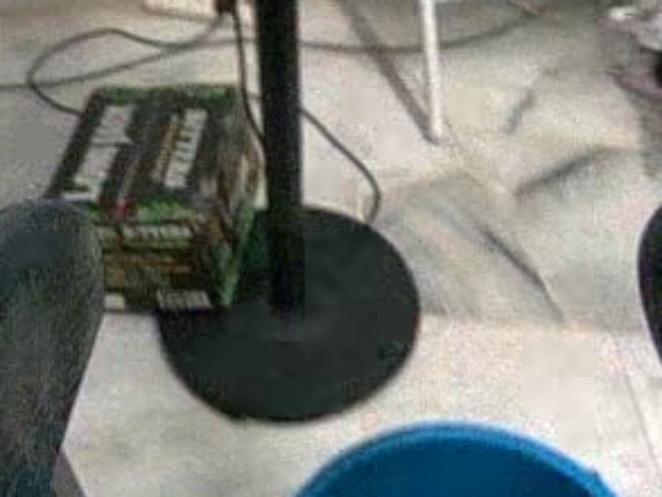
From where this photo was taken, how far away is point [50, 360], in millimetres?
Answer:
approx. 85 millimetres
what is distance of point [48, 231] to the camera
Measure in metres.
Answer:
approx. 0.086 metres
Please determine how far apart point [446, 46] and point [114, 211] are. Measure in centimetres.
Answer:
approx. 61.5 centimetres
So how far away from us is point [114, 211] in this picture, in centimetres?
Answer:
approx. 92.0 centimetres
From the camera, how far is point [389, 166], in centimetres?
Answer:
approx. 116.5 centimetres
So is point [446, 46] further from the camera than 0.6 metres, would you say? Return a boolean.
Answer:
true
